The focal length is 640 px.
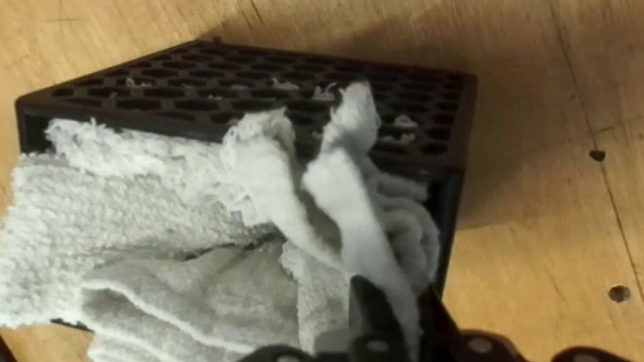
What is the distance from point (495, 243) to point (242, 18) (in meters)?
0.162

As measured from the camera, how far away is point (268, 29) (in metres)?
0.303

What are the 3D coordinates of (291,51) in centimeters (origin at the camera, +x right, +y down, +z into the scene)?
(-1.4, -6.0, 30.2)

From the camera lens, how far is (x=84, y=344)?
39.5cm

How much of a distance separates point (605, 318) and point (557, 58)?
5.06 inches

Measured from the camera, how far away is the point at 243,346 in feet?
0.523

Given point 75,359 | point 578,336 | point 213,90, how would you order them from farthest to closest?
point 75,359 → point 578,336 → point 213,90

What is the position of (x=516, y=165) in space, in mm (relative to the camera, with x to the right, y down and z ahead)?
(88, -6, 300)

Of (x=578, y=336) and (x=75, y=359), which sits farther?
(x=75, y=359)

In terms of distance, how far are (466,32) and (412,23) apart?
0.078ft

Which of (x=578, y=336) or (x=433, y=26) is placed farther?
(x=578, y=336)

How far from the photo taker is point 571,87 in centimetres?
28.5

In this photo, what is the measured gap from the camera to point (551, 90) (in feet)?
0.941

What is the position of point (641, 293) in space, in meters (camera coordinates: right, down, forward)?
(0.150, 0.054, 0.308)

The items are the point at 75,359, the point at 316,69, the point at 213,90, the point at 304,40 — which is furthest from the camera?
the point at 75,359

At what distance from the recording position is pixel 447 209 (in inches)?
6.88

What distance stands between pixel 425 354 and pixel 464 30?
0.180m

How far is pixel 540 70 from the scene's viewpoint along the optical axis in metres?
0.285

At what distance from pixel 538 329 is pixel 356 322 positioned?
210mm

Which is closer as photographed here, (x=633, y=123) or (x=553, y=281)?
(x=633, y=123)

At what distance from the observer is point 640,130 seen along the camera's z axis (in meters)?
0.285

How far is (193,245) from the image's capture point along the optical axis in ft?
0.619

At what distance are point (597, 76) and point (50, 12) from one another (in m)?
0.260
